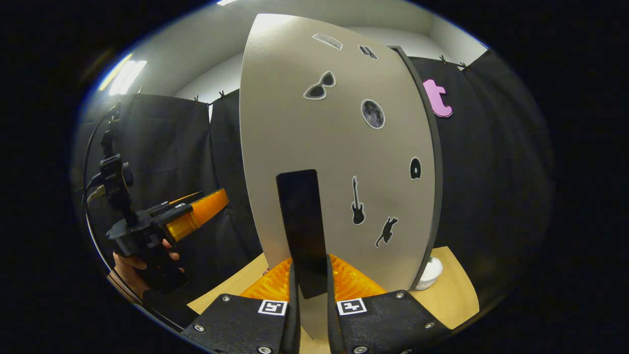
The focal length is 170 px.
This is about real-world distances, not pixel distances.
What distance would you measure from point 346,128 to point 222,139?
1.008m

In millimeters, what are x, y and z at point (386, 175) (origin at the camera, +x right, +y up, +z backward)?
(76, 3, -163)

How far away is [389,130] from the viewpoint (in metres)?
0.163

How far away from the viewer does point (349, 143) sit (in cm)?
14.6

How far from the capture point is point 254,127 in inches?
4.51

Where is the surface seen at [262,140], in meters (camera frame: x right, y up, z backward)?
(-0.039, 0.032, -0.117)

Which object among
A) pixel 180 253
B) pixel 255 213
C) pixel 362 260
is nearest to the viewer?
pixel 255 213

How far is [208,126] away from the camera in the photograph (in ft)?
3.236

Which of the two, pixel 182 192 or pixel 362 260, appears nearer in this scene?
pixel 362 260

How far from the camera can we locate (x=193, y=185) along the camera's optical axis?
88.0 cm

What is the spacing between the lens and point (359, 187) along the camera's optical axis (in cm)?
15.0

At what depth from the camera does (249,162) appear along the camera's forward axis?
0.113 m

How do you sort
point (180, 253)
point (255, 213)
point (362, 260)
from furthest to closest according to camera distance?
point (180, 253), point (362, 260), point (255, 213)

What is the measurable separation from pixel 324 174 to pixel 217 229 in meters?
1.033

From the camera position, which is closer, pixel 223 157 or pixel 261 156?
pixel 261 156

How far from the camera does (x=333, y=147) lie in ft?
0.463

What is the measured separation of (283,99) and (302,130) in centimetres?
3.6

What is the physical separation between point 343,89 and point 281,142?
89 mm

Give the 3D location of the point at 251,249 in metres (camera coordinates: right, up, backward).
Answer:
(-0.409, -0.528, -0.913)

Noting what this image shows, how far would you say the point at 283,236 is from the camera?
0.123 m

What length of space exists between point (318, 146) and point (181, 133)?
1.178 meters

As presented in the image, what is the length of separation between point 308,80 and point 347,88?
0.134ft
